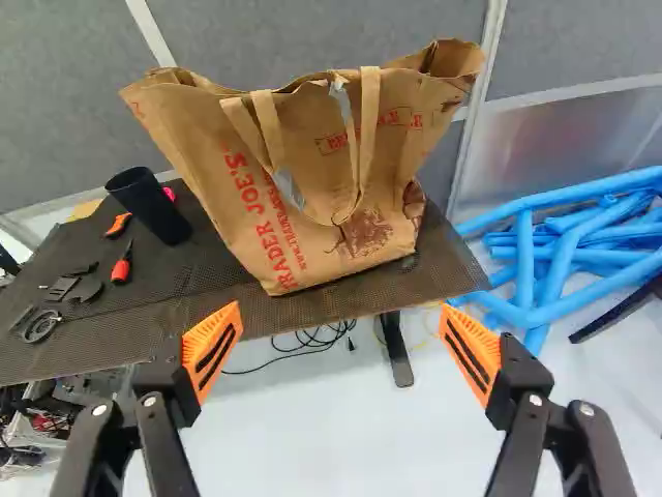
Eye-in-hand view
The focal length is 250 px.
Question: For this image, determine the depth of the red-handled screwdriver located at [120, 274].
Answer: In camera coordinates, the red-handled screwdriver located at [120, 274] has a depth of 0.525m.

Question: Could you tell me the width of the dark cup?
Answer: The width of the dark cup is 0.075m.

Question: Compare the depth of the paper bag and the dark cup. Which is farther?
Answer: Looking at the paper bag and the dark cup, the one further back is the dark cup.

